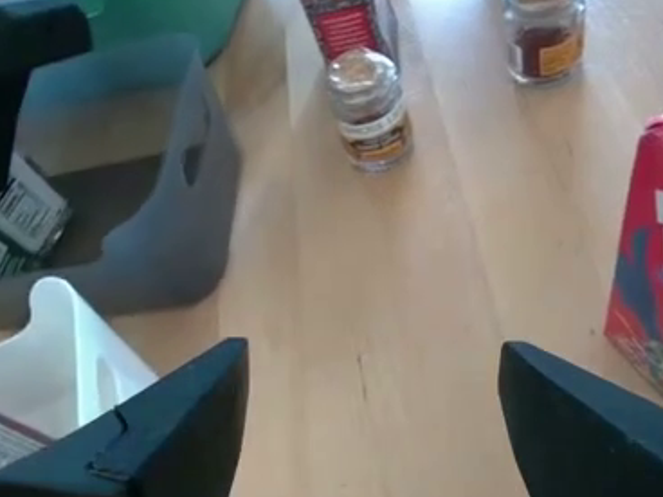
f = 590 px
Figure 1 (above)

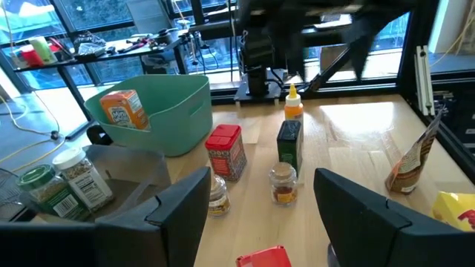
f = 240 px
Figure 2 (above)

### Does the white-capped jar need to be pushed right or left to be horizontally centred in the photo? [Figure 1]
Right

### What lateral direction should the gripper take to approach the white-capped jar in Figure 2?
Left

